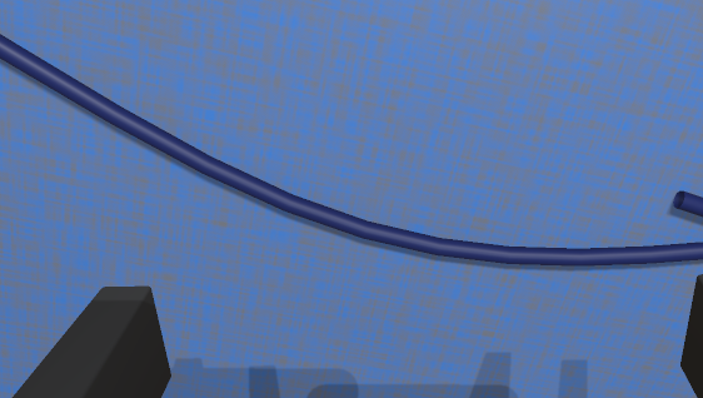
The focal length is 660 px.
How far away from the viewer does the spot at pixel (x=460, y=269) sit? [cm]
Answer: 18.5 cm
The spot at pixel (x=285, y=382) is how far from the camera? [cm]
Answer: 21.0 cm
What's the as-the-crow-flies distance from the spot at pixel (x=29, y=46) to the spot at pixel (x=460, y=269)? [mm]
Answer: 123 mm
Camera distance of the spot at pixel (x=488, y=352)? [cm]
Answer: 19.9 cm
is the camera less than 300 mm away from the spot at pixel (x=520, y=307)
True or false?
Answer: true
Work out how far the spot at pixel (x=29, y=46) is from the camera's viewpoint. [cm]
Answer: 16.4 cm
